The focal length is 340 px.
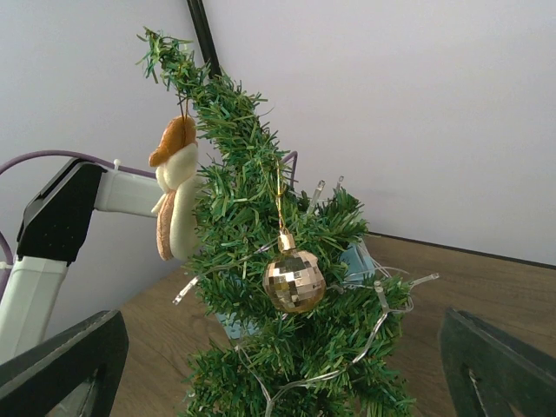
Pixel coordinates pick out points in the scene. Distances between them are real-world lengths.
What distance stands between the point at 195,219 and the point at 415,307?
18.51 inches

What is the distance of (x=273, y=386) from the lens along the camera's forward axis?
0.839 ft

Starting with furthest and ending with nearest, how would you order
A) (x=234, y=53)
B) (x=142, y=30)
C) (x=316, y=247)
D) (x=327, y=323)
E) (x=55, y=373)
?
(x=234, y=53) > (x=142, y=30) > (x=327, y=323) > (x=316, y=247) > (x=55, y=373)

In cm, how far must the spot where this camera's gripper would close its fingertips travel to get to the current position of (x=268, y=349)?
13.6

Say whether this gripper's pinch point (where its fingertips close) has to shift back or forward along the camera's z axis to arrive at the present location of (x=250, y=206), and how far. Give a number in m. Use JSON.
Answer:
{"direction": "forward", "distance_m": 0.140}

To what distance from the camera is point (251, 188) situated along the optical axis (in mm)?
238

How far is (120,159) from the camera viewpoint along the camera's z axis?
0.82 m

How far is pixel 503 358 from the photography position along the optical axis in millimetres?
68

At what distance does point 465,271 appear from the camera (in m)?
0.65

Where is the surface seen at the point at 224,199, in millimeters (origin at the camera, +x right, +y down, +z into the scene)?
(-36, -6, 233)

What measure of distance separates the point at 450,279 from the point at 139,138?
774 mm

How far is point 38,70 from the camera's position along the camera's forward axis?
0.68 m

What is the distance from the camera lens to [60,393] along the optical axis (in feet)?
0.23

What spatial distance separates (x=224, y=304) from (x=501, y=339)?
19.8cm

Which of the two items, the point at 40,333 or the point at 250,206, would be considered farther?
the point at 40,333

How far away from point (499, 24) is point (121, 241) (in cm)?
89.0

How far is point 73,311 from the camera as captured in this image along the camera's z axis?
0.78 metres

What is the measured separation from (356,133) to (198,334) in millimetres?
548

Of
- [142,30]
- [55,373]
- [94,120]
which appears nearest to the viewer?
[55,373]

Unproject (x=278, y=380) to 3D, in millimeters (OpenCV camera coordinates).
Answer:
(2, 132, 258)

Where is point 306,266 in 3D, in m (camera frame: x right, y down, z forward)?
(0.017, 0.033, 0.192)

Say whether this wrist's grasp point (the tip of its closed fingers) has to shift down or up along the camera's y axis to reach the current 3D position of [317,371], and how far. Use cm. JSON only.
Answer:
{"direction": "down", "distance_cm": 7.7}

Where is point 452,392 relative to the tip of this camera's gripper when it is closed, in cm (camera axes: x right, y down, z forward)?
(4.5, 1.4, -0.6)

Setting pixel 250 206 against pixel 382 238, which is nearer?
pixel 250 206

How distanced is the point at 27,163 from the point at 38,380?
786mm

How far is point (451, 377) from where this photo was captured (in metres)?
0.09

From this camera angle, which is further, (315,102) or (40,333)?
(315,102)
